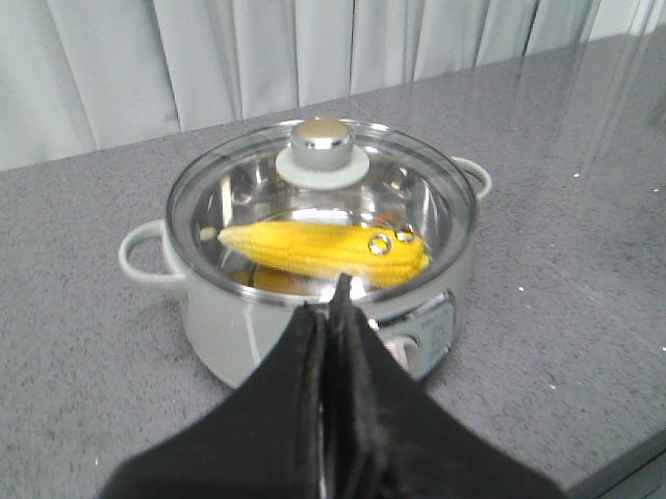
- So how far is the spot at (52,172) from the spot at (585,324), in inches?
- 25.8 in.
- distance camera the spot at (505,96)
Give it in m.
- 0.847 m.
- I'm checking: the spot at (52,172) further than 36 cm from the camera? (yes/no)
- Yes.
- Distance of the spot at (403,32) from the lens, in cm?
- 83.5 cm.
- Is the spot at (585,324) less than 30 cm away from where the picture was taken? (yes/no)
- No.
